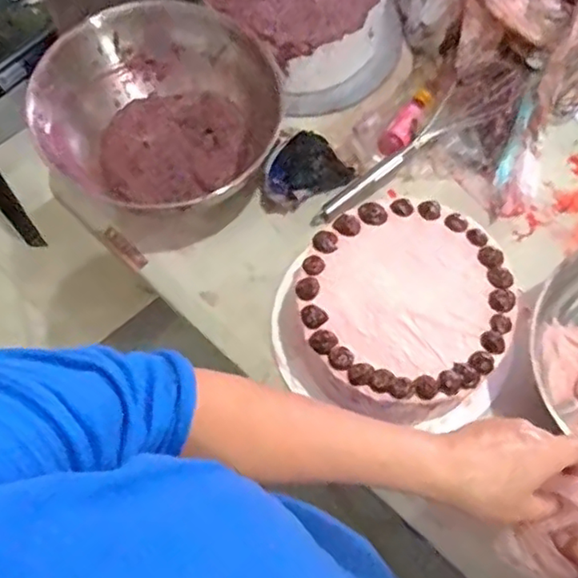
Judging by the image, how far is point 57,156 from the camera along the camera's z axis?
2.117 feet

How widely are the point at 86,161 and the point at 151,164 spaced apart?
0.07m

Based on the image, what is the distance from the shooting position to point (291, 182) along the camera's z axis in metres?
0.66

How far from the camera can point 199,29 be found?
2.271ft

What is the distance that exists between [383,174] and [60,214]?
109.5cm

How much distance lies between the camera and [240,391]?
347 mm

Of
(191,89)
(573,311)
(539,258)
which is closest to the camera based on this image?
(573,311)

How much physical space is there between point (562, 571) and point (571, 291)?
29.7 centimetres

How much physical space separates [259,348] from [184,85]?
0.32 m

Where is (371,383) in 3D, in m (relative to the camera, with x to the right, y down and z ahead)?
(0.072, 0.082, 0.505)

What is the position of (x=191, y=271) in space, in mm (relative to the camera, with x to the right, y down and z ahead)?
(-100, -15, 650)

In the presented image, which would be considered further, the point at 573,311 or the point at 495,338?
the point at 573,311

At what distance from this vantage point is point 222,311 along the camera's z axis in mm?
625

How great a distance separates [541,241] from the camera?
65.9 centimetres

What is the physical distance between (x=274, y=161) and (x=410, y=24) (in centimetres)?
26.2

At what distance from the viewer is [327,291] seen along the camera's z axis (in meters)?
0.55

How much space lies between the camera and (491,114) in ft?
2.25

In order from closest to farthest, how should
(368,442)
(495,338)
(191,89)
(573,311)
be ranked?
(368,442), (495,338), (573,311), (191,89)

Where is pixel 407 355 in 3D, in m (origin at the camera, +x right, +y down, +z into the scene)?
(0.106, 0.060, 0.518)

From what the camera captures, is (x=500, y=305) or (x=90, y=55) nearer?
(x=500, y=305)

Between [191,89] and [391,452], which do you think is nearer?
[391,452]

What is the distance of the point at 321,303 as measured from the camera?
54.4cm

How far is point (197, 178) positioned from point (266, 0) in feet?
0.66
